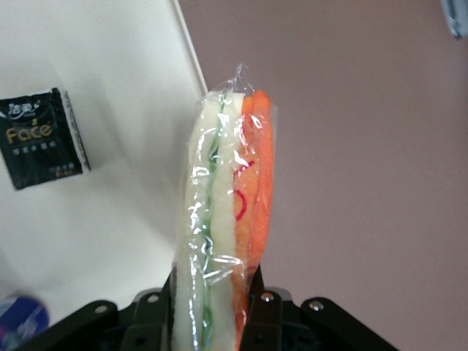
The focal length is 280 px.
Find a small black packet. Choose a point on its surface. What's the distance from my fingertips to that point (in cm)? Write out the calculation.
Where the fingertips would meet: at (219, 272), depth ≈ 15.5 cm
Small black packet: at (41, 145), depth ≈ 22.0 cm
Forward = object depth − fingertip depth = 22.0 − 15.5 = 6.5 cm
Right of the fingertips ≈ -14.5 cm
Down from the fingertips ≈ -7.7 cm
Straight-line distance = √(forward² + right² + down²) = √(6.5² + (-14.5)² + (-7.7)²) = 17.7 cm
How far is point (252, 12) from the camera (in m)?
0.275
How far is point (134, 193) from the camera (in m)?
0.266
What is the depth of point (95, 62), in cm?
24.9
